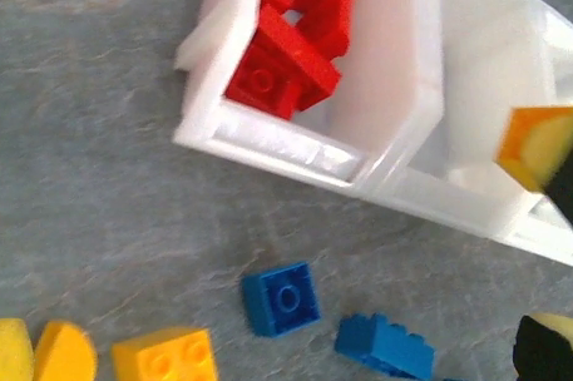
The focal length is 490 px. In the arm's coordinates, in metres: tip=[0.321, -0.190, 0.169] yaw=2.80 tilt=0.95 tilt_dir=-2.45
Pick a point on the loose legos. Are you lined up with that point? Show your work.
Loose legos: at (166, 379)
Where the gripper would land if it went straight down: (88, 333)
Error right in the image: about 0.030 m
Error up in the image: about -0.018 m
Image right, in the arm's axes = (cos(yaw), sin(yaw)) = (cos(2.80), sin(2.80)) = (-0.942, 0.335)
Image up, in the arm's axes = (-sin(yaw), cos(yaw)) = (-0.335, -0.942)
Move = error right * image right + error up * image up = 0.030 * (-0.942, 0.335) + (-0.018) * (-0.335, -0.942) = (-0.022, 0.027) m
Target = tip + move = (0.321, -0.190) + (-0.022, 0.027) = (0.299, -0.163) m
Distance to move = sqrt((-0.022)^2 + 0.027^2) = 0.035 m
Lined up (within 0.02 m)? 0.035 >= 0.02, so no
